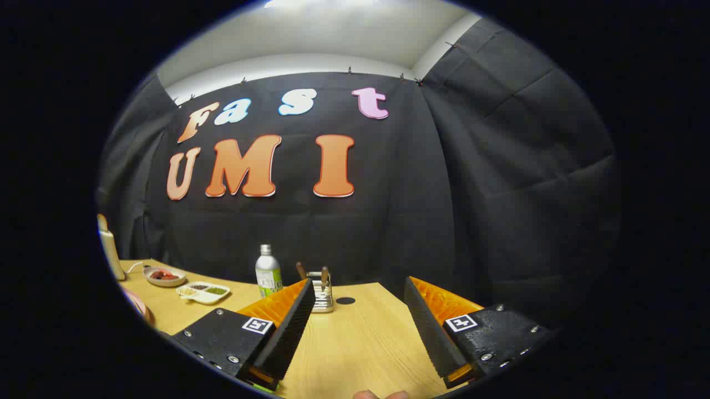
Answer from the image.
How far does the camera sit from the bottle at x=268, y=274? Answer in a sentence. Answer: In this image, the depth of the bottle at x=268, y=274 is roughly 37.0 cm.
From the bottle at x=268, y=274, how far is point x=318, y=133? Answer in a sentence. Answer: As the crow flies, the bottle at x=268, y=274 to point x=318, y=133 is 73.5 cm.
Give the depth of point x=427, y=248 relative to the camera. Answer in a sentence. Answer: The estimated depth of point x=427, y=248 from the camera is 77.5 cm.
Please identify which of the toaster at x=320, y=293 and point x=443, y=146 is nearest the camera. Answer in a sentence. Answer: For the toaster at x=320, y=293 versus point x=443, y=146, closer to the camera is the toaster at x=320, y=293.
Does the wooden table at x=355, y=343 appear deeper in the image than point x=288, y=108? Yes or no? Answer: no
